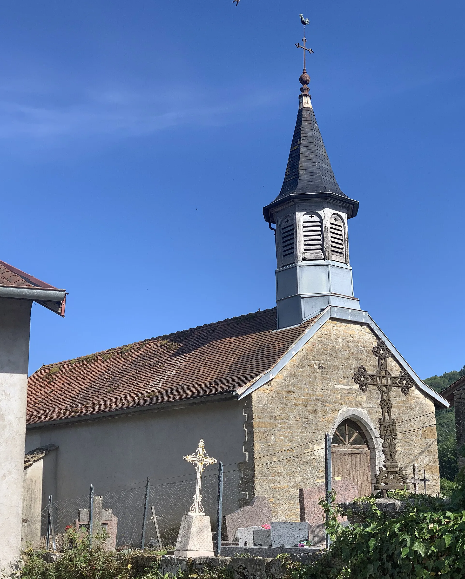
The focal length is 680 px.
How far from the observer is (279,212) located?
59.5 ft

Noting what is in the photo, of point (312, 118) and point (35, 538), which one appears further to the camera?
point (312, 118)

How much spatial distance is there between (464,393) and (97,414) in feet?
36.4

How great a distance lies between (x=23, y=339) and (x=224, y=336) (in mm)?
8034

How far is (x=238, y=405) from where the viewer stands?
1426 cm

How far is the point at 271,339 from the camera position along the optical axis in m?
16.2

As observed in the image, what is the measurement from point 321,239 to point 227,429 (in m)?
5.71

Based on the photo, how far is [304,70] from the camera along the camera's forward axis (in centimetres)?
2001

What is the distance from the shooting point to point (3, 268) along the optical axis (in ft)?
35.9

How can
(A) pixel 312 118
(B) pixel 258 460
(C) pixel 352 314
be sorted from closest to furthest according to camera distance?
1. (B) pixel 258 460
2. (C) pixel 352 314
3. (A) pixel 312 118

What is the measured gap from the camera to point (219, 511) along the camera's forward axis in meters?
9.27

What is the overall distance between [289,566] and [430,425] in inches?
431

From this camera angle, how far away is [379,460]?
52.1 feet

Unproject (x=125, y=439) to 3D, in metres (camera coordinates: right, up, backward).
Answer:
(-2.61, -3.67, -16.55)

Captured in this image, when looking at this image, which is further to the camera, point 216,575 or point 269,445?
point 269,445

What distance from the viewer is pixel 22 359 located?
413 inches

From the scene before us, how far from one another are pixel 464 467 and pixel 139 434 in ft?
38.1

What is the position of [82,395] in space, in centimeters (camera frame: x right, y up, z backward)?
(-429, -305, -1942)

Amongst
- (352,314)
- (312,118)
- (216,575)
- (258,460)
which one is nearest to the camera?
(216,575)

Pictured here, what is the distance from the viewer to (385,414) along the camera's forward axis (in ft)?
53.4

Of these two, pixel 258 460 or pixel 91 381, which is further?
pixel 91 381

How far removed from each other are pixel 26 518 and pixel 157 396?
5120 mm

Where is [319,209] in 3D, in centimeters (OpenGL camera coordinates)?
(226, 208, -1760)
